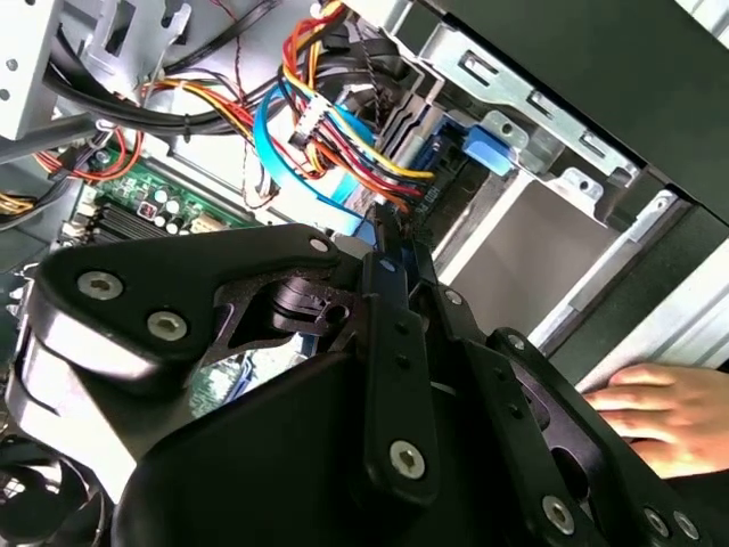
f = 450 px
Depth of the point at (x=259, y=204) from the viewer, in mm? Answer in a sentence.
Answer: The z-distance from the camera to the point at (x=259, y=204) is 308 mm.
Which lies at a shorter distance from the camera: the point at (x=141, y=446) or the point at (x=445, y=177)? Answer in a sentence.
Answer: Between the point at (x=141, y=446) and the point at (x=445, y=177), the one more in the foreground is the point at (x=141, y=446).
Which object lies further away from the lens, the point at (x=216, y=43) or the point at (x=120, y=337)? Answer in a sentence.
Answer: Ranking the point at (x=216, y=43) and the point at (x=120, y=337) by depth, the farther comes out as the point at (x=216, y=43).
Could you tell me how far apart the point at (x=141, y=446) and the point at (x=440, y=120) really are, in mm? Answer in a sentence.
Answer: Going straight from the point at (x=141, y=446) to the point at (x=440, y=120) covers 141 mm.
